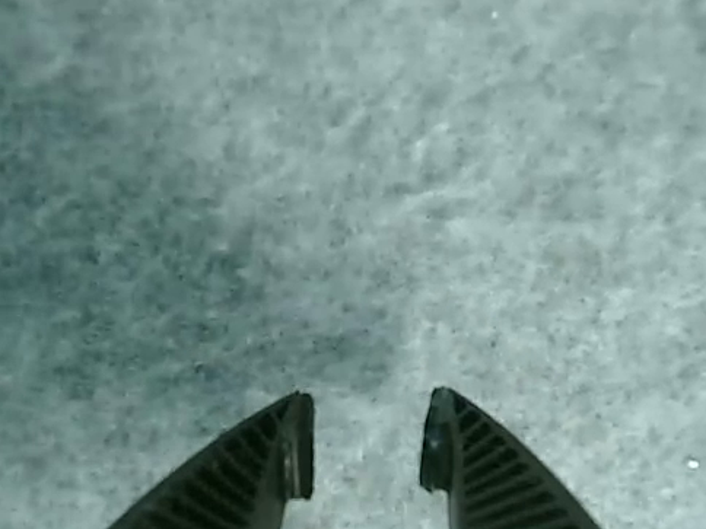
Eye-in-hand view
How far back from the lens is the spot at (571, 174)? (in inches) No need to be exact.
5 inches.
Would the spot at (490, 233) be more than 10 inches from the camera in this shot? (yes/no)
No.
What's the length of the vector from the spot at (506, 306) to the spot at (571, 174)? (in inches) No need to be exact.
1 inch.
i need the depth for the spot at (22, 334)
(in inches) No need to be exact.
5 inches.
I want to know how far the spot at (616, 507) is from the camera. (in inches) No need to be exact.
5 inches.
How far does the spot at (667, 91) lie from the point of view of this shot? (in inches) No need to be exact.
5 inches.
